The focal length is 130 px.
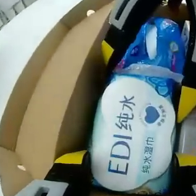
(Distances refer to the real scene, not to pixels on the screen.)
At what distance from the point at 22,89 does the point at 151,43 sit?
0.729 feet

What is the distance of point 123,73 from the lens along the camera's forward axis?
0.527 feet

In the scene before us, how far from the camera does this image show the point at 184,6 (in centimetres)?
14.8

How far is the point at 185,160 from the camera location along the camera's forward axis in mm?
77

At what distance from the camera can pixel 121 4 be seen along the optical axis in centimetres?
10.5

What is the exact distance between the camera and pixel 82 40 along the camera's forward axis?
0.165 metres

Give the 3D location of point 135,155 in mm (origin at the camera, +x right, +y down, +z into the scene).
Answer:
(31, 50, 102)

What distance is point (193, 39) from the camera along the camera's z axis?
73 mm

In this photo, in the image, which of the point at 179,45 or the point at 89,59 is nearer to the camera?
the point at 89,59

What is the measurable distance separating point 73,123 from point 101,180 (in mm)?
57

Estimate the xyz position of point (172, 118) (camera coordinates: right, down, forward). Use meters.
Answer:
(0.067, 0.019, 0.105)

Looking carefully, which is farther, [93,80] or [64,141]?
[93,80]

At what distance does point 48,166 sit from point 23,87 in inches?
6.57

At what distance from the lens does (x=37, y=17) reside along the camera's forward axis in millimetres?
444

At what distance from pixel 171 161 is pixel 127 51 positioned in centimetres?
15.0

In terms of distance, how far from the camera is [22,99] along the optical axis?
206 millimetres

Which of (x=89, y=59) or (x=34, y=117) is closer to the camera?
(x=89, y=59)
